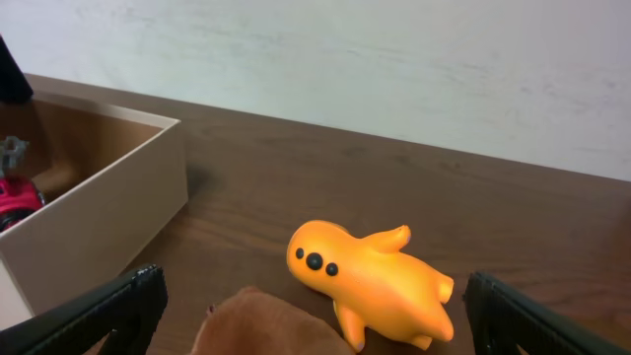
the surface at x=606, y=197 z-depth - 52.7 cm.
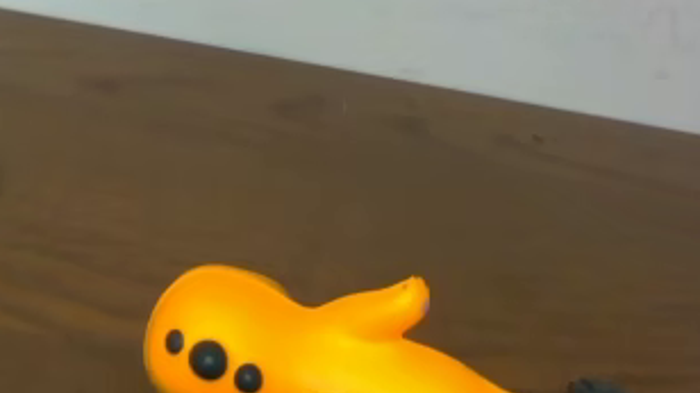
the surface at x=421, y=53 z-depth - 62.0 cm.
